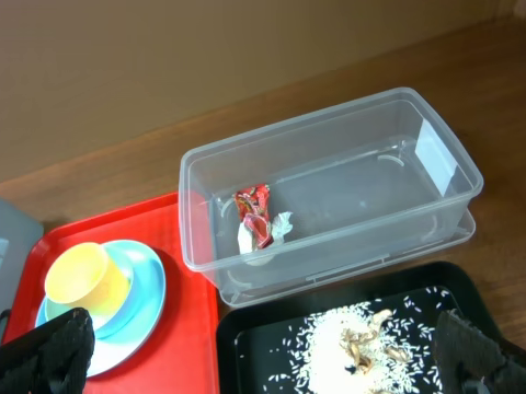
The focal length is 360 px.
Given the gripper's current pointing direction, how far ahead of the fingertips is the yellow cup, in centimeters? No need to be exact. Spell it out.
twenty-five centimetres

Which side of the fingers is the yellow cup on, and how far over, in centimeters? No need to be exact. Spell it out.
left by twenty centimetres

